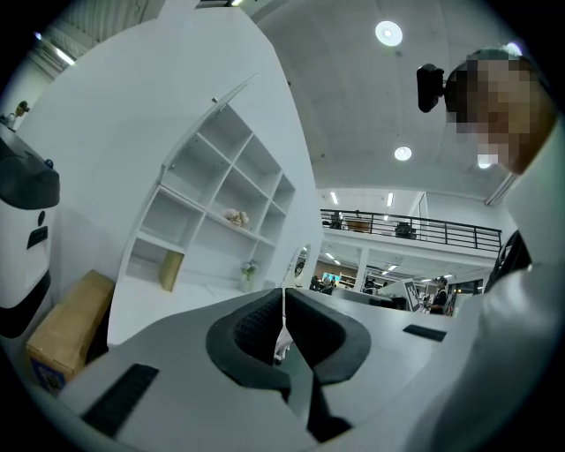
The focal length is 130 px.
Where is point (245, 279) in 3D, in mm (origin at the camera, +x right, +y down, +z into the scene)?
(-333, 512, 1178)

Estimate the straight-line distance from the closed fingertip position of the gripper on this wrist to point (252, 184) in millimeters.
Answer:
927

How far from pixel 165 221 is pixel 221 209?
1.379 ft

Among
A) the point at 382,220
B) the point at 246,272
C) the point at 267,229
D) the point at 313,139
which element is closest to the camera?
the point at 246,272

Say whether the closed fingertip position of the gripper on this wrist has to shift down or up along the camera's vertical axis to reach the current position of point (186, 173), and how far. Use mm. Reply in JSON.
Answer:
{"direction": "up", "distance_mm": 403}

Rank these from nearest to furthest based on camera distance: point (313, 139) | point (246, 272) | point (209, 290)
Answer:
point (209, 290)
point (246, 272)
point (313, 139)

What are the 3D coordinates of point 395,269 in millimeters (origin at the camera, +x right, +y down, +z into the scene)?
(4847, 1896, 4457)

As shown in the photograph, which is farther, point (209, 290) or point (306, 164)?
point (306, 164)

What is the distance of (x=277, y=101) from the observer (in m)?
1.33

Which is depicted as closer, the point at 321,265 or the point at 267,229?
the point at 267,229

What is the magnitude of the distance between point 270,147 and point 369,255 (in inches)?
203.32

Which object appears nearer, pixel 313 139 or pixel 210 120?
pixel 210 120

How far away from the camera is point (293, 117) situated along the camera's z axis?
164.1 cm

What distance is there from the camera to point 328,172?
5735 mm

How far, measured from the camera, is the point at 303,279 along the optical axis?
2340mm

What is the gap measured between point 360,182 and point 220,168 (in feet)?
19.38

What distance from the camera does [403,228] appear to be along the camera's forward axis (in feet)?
12.74

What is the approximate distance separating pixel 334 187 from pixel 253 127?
5.36 metres

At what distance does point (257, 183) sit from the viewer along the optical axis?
127.0cm

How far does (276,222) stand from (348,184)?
210.41 inches

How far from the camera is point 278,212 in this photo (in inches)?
50.94

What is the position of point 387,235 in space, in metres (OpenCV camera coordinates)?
(3.831, 0.370, 4.034)

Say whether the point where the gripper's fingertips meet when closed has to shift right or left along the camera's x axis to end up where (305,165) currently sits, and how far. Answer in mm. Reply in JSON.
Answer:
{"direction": "right", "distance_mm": 372}

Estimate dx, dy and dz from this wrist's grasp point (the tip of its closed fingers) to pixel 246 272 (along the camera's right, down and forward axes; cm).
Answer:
(-31.2, 36.4, 100.5)

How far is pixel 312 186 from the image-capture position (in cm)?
231.2

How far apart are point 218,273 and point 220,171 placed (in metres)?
0.81

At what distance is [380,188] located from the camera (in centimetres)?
474.6
